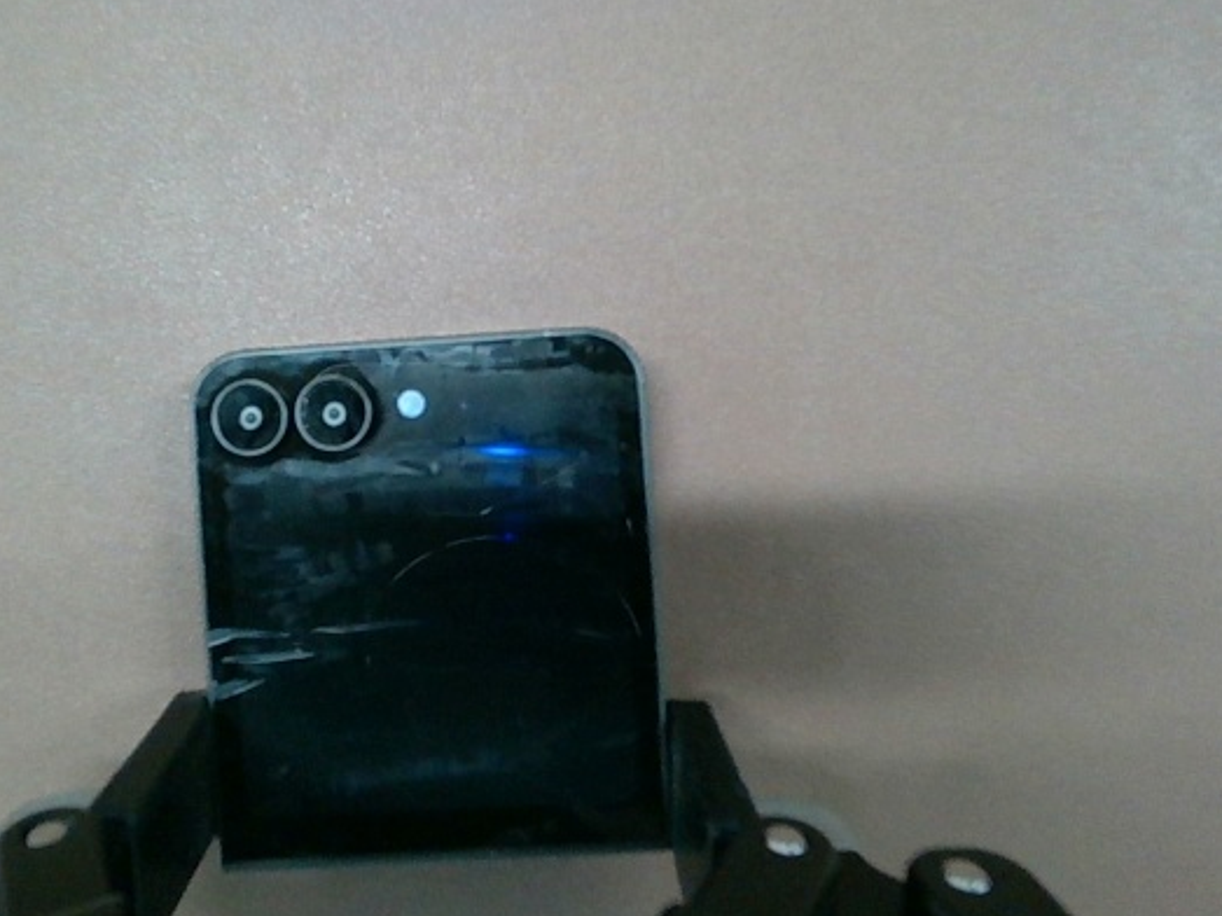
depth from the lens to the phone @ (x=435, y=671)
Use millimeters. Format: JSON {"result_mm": 143}
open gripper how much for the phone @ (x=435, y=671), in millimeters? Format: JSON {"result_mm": 71}
